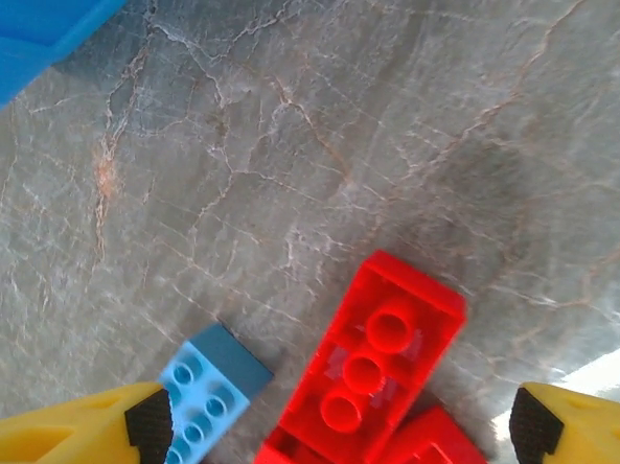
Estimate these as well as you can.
If this image is rotated 90 degrees counterclockwise, would the light blue four-stud lego at x=212, y=378 end up below or above the gripper? Format: JSON
Answer: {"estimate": "below"}
Does the light blue four-stud lego at x=212, y=378 sit sideways between the red lego at x=398, y=319 and the image's right edge? Format: JSON
Answer: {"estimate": "no"}
